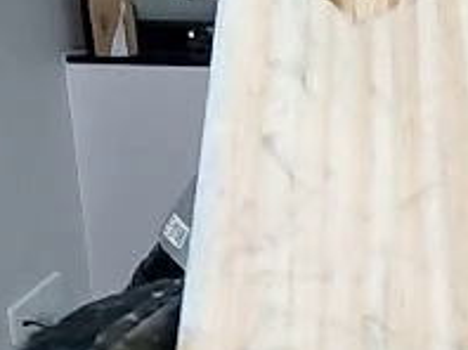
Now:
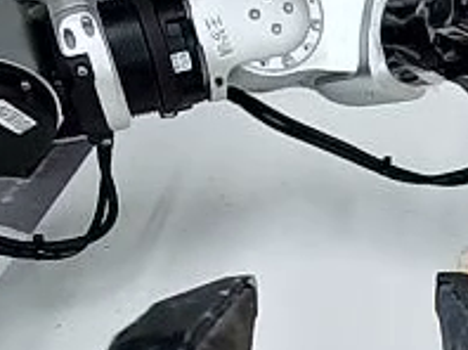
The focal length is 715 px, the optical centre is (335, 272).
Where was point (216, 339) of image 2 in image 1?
on the gripper
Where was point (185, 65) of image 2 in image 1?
out of view
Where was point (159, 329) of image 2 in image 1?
on the gripper
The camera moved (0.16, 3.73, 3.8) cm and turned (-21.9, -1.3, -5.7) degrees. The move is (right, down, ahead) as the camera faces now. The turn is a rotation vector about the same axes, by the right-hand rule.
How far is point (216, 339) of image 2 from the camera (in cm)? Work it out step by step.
Same point in image 1: it moves with the camera, so can't triangulate
Depth: about 7.9 cm
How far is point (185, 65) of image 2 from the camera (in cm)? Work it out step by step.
Same point in image 1: out of view, so can't triangulate
Depth: about 33.4 cm
